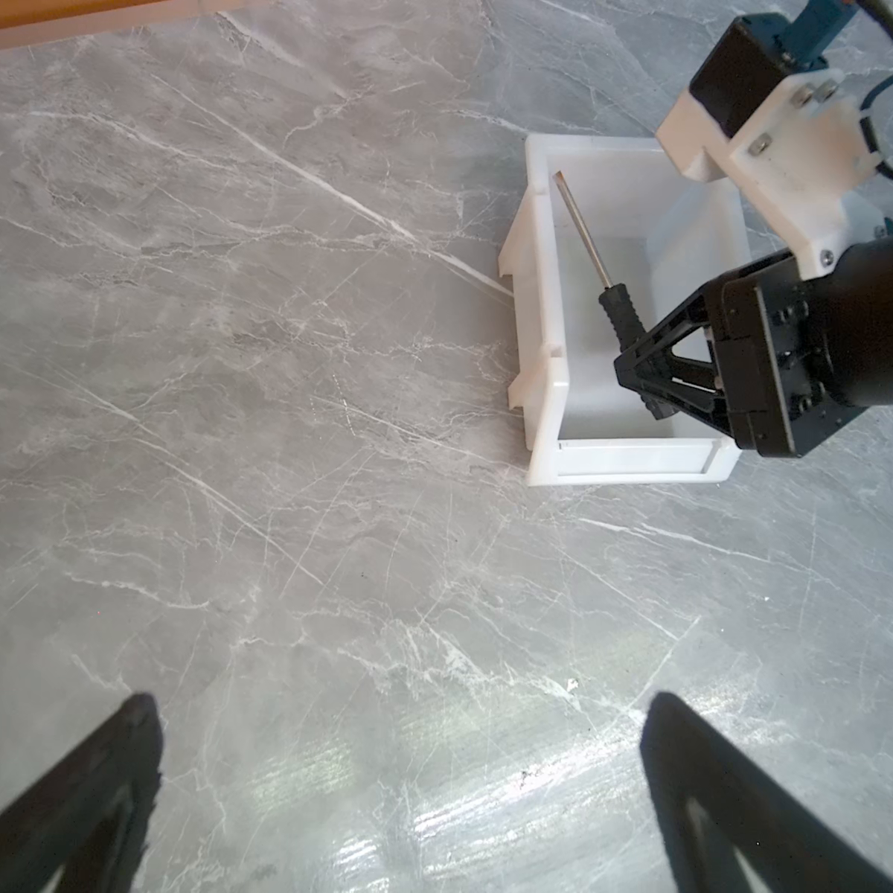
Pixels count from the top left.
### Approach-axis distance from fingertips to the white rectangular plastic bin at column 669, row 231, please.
29.3 centimeters

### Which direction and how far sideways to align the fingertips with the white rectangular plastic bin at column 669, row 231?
right by 17.8 centimeters

